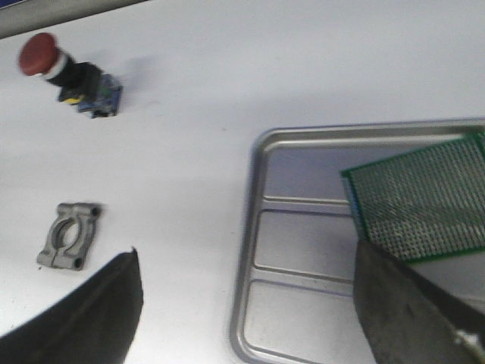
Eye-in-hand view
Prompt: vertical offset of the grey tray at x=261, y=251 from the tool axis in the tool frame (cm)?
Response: down: 5.7 centimetres

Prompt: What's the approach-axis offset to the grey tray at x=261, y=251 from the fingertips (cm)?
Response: approx. 10.4 centimetres

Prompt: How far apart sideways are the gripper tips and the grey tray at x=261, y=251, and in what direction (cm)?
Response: right: 1.0 centimetres

